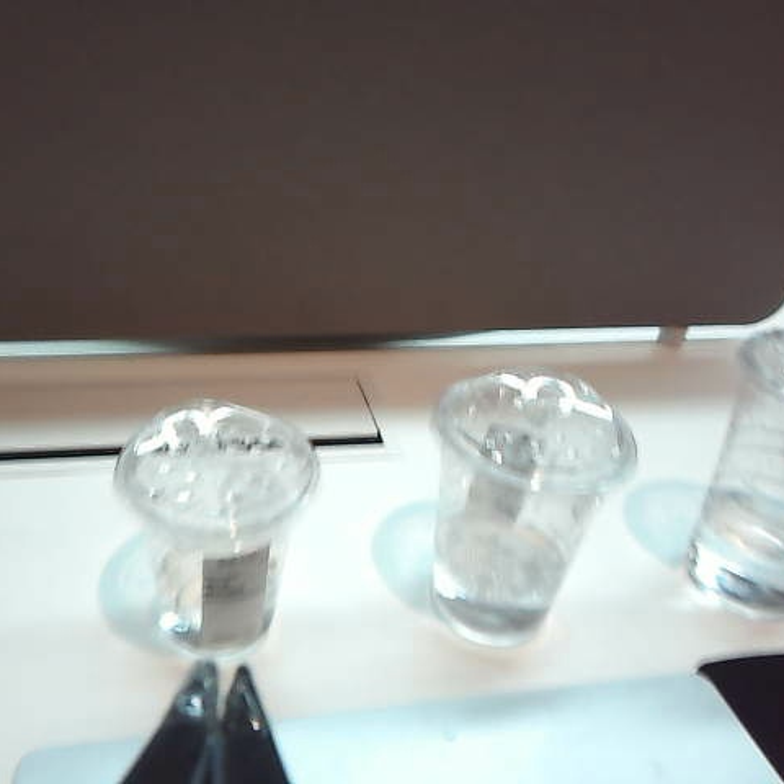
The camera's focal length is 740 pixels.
[request] In your own frame, how far and which ways do you need to move to touch the laptop at pixel x=414, y=740? No need to be exact.
[reply] right 6 cm, down 22 cm, forward 15 cm
[request] For the cup at pixel x=219, y=523, what's the left/right correction for the gripper? No need to be exact.
[reply] left 3 cm
[request] Robot, how far forward along the gripper's axis is the cup at pixel x=219, y=523 from your fingertips? No need to be exact.
[reply] 19 cm
